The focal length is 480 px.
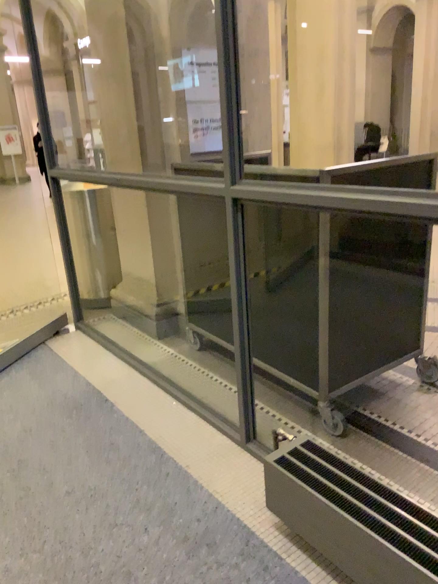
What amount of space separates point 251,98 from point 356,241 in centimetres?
202

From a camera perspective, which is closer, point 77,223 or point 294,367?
point 294,367

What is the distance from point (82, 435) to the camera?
2.29 meters

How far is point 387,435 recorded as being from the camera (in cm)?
216

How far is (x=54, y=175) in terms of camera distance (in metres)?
3.31

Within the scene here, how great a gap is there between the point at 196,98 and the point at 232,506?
7.69 feet

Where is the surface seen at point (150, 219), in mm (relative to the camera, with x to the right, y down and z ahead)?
(-470, -463, 3365)

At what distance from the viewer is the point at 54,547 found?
166cm

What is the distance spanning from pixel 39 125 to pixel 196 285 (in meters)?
1.54

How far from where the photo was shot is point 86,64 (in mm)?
3037

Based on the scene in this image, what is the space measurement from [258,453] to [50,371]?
151cm

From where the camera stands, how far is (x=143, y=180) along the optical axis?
2846 mm

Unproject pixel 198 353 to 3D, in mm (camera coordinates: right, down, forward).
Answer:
(-123, 429, 3047)

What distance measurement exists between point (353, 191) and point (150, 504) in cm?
136

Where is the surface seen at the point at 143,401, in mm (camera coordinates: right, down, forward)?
(-392, 611, 2549)

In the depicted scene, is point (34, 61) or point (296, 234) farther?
point (34, 61)

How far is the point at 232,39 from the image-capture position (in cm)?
166

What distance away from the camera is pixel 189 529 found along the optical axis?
5.61ft

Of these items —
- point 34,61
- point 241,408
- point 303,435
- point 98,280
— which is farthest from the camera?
point 98,280

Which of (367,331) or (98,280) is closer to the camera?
(367,331)

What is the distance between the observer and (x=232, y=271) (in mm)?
2029

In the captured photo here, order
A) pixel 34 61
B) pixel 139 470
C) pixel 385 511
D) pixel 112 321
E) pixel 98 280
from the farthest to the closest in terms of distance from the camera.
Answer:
pixel 98 280 → pixel 112 321 → pixel 34 61 → pixel 139 470 → pixel 385 511

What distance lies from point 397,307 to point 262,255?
0.74 m
